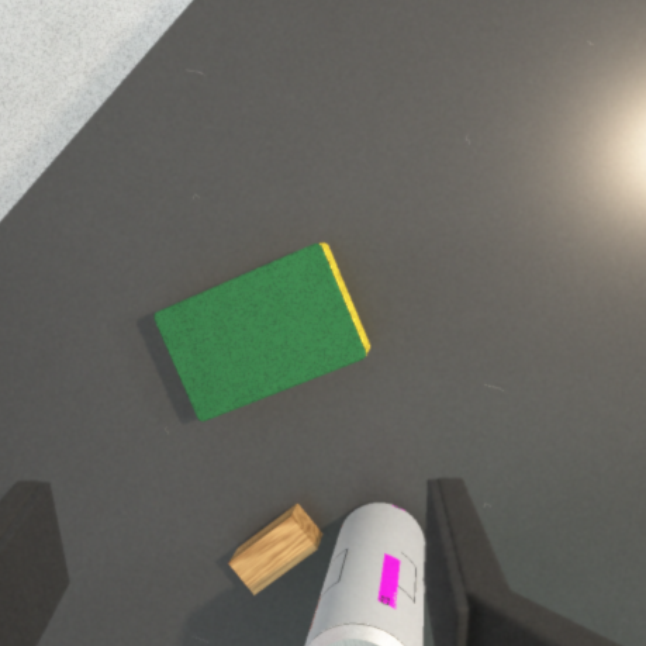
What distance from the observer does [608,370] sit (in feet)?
1.209

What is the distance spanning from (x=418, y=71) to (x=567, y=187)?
10.7 cm

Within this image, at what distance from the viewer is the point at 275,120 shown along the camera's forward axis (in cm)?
38.0

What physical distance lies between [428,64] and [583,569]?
31.0 centimetres

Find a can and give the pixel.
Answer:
[369, 615]

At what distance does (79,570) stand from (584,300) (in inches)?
14.62

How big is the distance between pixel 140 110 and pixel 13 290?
0.474 feet

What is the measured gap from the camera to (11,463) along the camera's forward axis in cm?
44.1

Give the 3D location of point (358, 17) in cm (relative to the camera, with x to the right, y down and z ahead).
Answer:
(2.0, -17.4, 36.5)

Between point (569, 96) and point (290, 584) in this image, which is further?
point (290, 584)

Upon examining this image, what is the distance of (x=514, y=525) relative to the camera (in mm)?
390

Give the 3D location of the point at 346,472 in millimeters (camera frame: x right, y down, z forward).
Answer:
(15, 93, 403)

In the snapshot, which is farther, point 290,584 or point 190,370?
point 290,584

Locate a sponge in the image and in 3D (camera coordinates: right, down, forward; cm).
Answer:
[263, 332], at (-3.4, 0.6, 37.0)

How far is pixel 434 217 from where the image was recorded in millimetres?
373

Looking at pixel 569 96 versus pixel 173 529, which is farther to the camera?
pixel 173 529

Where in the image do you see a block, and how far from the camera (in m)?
[276, 549], 0.396 m

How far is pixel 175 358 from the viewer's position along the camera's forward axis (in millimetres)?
381

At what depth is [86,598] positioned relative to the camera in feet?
1.463

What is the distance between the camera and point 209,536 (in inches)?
16.71
